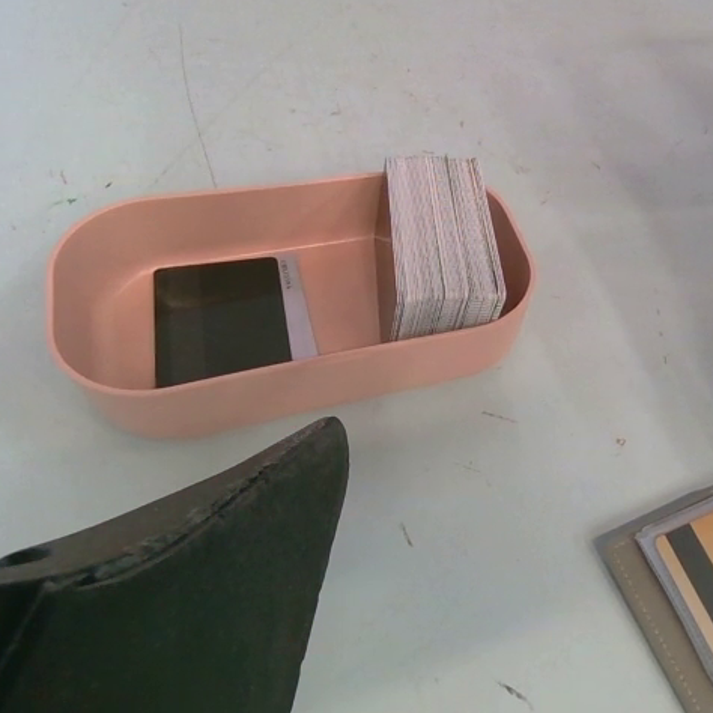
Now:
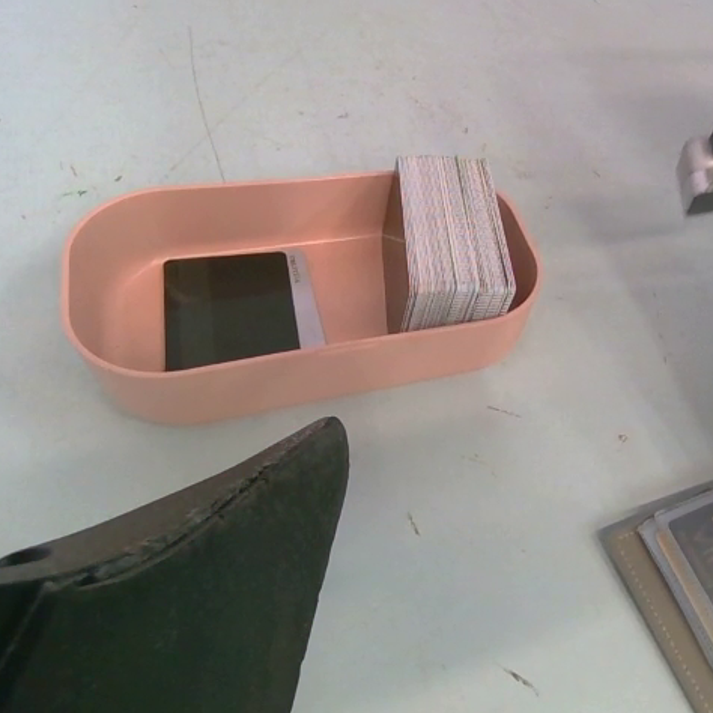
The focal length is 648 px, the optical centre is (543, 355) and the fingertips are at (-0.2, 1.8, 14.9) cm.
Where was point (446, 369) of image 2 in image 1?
[439, 375]
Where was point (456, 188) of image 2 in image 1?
[445, 189]
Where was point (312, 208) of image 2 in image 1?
[302, 212]
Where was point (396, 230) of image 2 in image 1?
[387, 234]
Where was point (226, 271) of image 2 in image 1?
[218, 276]
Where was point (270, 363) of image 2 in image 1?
[258, 376]
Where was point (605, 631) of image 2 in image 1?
[599, 639]
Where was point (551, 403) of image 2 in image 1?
[548, 408]
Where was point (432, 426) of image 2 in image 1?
[426, 434]
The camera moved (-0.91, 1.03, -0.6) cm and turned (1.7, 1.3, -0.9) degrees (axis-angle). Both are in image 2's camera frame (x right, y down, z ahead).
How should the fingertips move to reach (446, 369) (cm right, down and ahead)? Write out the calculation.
Match in image 1: (439, 375)
Lens distortion: small
With the camera's turn undone = (439, 375) rotated by (-1.7, -1.3, 0.9) degrees = (423, 393)
Shift in y = 393 - 369 = 24 px
Pixels from centre = 393 - 355 = 38 px
Depth = (focal length * move down - pixels from centre * move ahead) / shift = (648 * 1.03 - 38 * (-0.6)) / 24 = (667.44 - (-22.8)) / 24 = 690.24 / 24 = 28.8 cm
Right of the camera = (x - centre x) * depth / focal length = (446 - 543) * 28.8 / 648 = -4.3 cm
Down from the camera = (y - centre y) * depth / focal length = (369 - 355) * 28.8 / 648 = 0.6 cm
From the fingertips = (right, down, depth) - fingertips = (-4.3, 0.6, 28.8) - (-0.2, 1.8, 14.9) = (-4.1, -1.2, 13.9) cm
Between the fingers? no
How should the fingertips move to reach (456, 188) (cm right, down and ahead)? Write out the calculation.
Match in image 1: (445, 189)
Lens distortion: small
With the camera's turn undone = (445, 189) rotated by (-1.7, -1.3, 0.9) degrees = (433, 207)
Shift in x = 433 - 456 = -23 px
Pixels from centre = 433 - 543 = -110 px
Depth = (focal length * move right - pixels from centre * move ahead) / shift = (648 * (-0.91) - (-110) * (-0.6)) / (-23) = (-589.68 - 66) / (-23) = -655.68 / (-23) = 28.5 cm
Right of the camera = (x - centre x) * depth / focal length = (456 - 543) * 28.5 / 648 = -3.8 cm
Down from the camera = (y - centre y) * depth / focal length = (188 - 355) * 28.5 / 648 = -7.3 cm
From the fingertips = (right, down, depth) - fingertips = (-3.8, -7.3, 28.5) - (-0.2, 1.8, 14.9) = (-3.6, -9.1, 13.6) cm
Between the fingers? no
